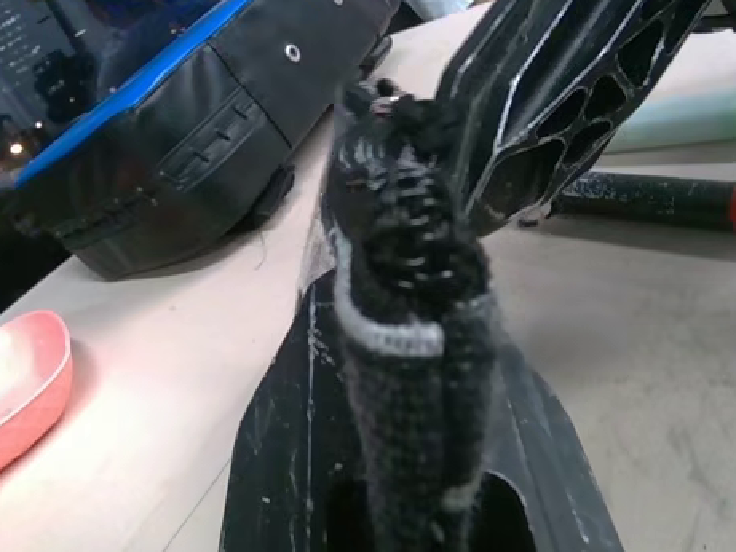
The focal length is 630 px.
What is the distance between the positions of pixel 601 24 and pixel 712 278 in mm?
145

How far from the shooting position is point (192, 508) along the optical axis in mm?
252

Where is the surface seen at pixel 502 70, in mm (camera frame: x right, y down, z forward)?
(22, -33, 102)

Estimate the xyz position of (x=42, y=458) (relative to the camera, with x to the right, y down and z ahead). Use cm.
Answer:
(-18.0, 10.2, 34.3)

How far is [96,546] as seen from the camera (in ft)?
0.85

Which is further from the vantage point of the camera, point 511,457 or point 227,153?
point 227,153

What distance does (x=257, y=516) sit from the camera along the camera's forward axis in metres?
0.06

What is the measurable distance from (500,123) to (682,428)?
121 mm

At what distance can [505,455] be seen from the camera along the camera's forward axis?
64 millimetres

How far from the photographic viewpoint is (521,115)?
0.10 meters

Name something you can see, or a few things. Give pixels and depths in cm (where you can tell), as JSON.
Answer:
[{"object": "red marker", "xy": [703, 201], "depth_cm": 23.7}, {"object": "black fabric", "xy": [409, 342]}]

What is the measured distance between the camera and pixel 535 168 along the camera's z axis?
10.9 cm

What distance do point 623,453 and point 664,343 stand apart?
43mm

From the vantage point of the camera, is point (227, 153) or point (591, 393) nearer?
point (591, 393)

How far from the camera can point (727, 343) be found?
0.642 feet

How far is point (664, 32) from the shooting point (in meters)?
0.11

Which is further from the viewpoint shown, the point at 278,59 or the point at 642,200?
the point at 278,59

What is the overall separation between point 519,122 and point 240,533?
7.3 cm
